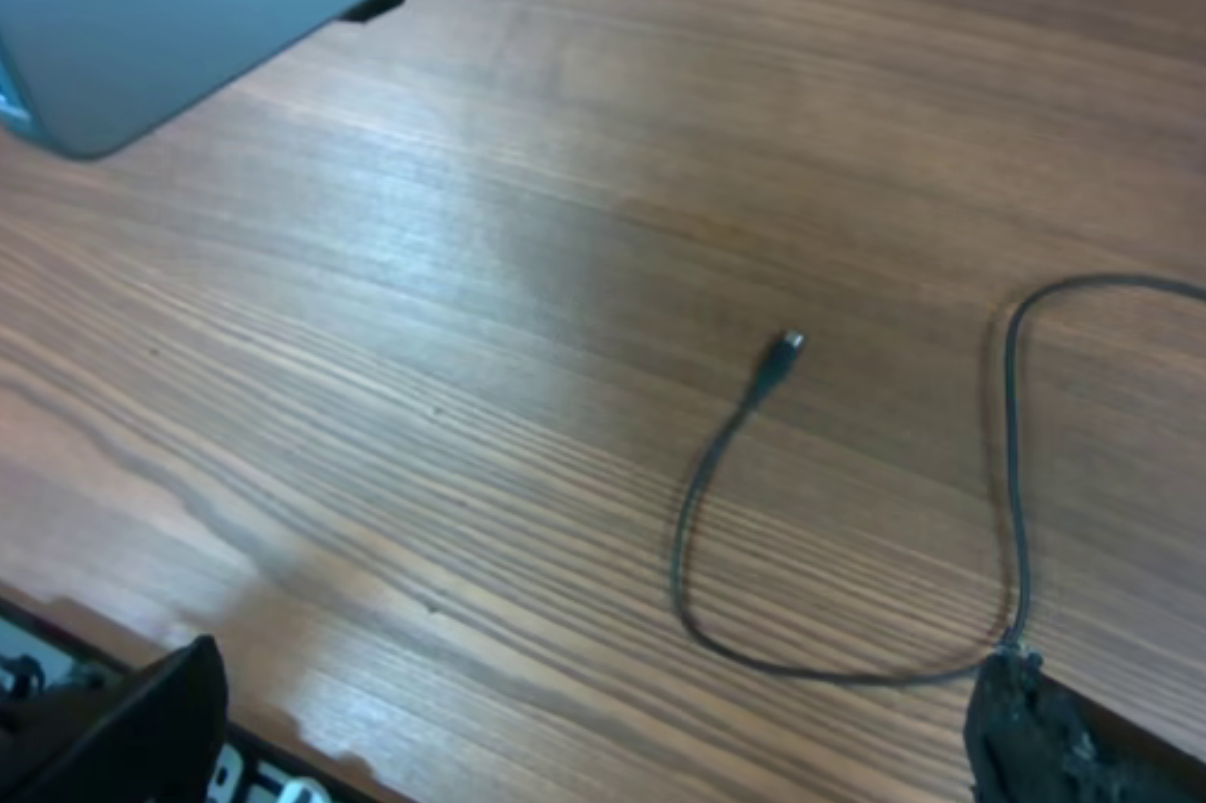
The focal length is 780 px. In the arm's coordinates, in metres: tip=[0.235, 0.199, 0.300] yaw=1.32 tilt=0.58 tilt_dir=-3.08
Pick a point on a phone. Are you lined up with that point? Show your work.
Phone: at (94, 53)
Where the gripper would land: (720, 547)
Error right in the picture ≈ -0.059 m
Error up in the picture ≈ 0.078 m
Picture right, in the arm's axes = (cos(yaw), sin(yaw)) = (cos(1.32), sin(1.32)) = (0.248, 0.969)
Picture up, in the arm's axes = (-sin(yaw), cos(yaw)) = (-0.969, 0.248)
Move = error right × picture right + error up × picture up = -0.059 × (0.248, 0.969) + 0.078 × (-0.969, 0.248) = (-0.090, -0.038) m
New position = tip + move = (0.235, 0.199) + (-0.090, -0.038) = (0.145, 0.161) m
Length of the move = √((-0.090)² + (-0.038)²) = 0.098 m
Lined up (within 0.02 m)? 0.098 ≥ 0.02, so no
